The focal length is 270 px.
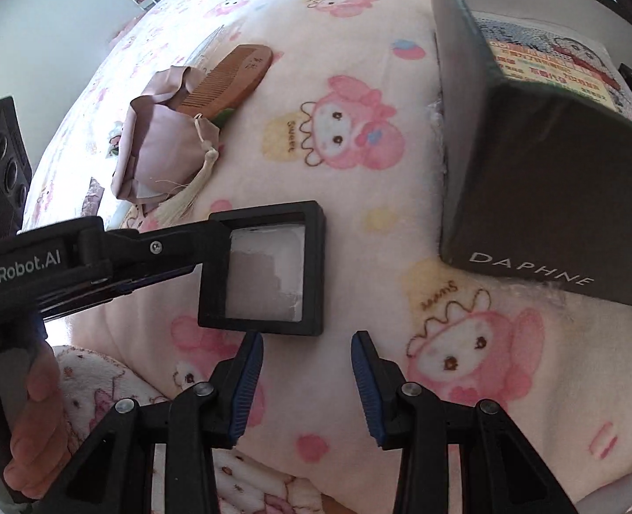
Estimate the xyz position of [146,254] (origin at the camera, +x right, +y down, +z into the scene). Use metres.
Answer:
(-0.062, -0.001, 0.087)

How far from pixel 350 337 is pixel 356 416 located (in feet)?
0.13

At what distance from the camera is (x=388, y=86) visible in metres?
0.16

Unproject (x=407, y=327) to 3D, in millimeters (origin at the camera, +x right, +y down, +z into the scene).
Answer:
(44, 33, 122)

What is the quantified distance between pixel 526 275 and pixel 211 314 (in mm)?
171

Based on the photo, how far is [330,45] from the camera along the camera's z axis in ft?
0.60

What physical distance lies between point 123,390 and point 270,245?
140mm

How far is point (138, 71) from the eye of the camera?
297 millimetres

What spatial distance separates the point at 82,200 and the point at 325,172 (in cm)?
33.6

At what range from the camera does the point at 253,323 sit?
13.5 centimetres

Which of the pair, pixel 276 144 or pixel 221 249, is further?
pixel 276 144

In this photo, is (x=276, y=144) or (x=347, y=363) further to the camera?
(x=276, y=144)

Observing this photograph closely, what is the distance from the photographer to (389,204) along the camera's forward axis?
0.14 metres

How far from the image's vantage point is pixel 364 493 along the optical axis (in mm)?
98

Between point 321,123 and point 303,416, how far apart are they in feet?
0.57

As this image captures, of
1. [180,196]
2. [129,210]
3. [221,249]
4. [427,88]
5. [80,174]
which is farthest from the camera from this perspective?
[80,174]

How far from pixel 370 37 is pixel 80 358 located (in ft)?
1.12

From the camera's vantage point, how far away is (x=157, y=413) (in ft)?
0.21

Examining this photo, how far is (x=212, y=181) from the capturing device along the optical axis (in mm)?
182

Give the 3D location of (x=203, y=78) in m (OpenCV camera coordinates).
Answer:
(-0.100, -0.164, 0.194)

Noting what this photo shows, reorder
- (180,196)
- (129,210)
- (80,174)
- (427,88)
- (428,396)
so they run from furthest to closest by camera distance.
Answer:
(80,174) → (129,210) → (180,196) → (427,88) → (428,396)

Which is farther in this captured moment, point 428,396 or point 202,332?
point 202,332

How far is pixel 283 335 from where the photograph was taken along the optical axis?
0.14 m
